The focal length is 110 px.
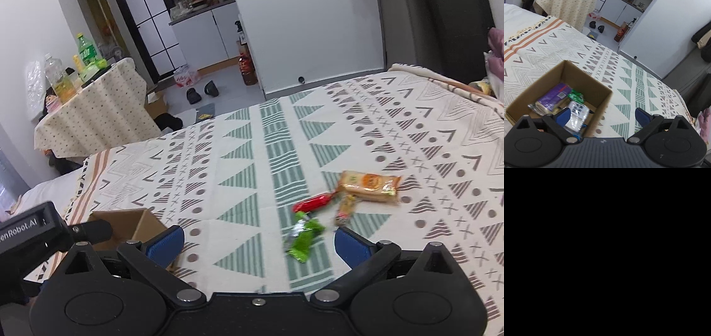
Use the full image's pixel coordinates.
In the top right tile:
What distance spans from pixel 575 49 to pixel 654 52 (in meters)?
1.37

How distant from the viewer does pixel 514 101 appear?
0.14 metres

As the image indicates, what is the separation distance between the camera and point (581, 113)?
22.6cm

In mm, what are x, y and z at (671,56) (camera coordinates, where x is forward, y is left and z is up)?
(1439, -1016, 427)

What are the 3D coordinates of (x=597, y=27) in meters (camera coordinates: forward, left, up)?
(1.915, 0.181, 1.142)

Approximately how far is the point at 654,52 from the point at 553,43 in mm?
1461

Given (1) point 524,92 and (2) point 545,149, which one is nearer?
(2) point 545,149

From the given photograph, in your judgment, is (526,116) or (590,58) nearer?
(526,116)

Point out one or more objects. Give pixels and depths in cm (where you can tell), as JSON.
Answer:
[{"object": "open cardboard box", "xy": [581, 79], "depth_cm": 27.7}, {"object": "dark chair", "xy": [701, 94]}, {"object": "green wrapper", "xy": [576, 96], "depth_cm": 26.7}, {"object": "purple packet", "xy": [554, 96], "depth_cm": 23.7}]

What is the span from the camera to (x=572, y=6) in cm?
58.5

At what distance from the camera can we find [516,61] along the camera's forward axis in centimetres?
27.6

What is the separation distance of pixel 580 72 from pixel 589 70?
168 millimetres

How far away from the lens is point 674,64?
1.51 m

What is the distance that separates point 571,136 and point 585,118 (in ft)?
0.55

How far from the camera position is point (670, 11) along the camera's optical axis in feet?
3.24

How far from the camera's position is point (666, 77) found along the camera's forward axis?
165.6 centimetres

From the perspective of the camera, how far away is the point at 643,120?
112mm

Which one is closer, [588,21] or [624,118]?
[624,118]
